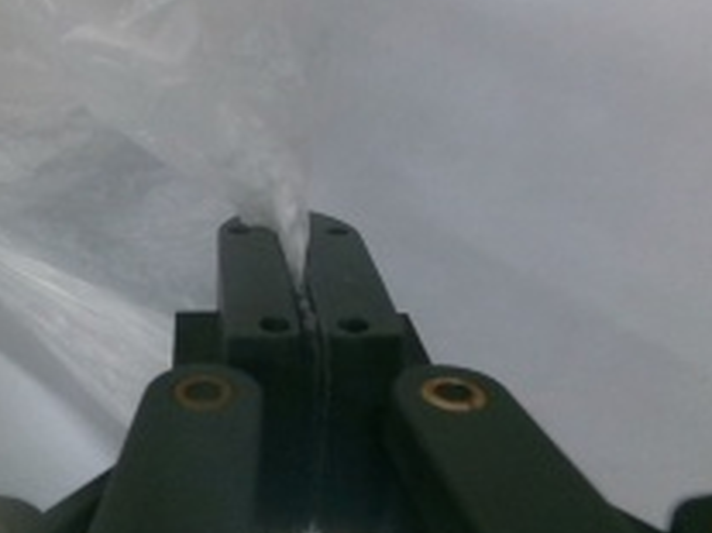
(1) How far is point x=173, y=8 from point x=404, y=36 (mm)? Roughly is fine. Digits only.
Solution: 50
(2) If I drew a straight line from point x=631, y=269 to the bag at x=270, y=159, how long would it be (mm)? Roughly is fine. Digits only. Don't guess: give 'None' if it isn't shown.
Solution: 65
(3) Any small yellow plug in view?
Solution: no
